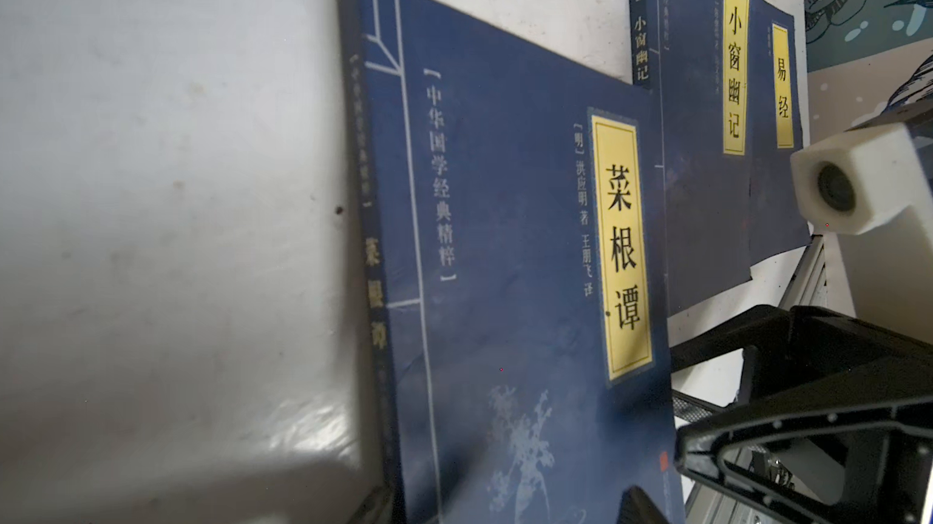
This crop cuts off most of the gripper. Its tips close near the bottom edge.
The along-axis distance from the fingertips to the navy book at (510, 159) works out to 0.060 meters.
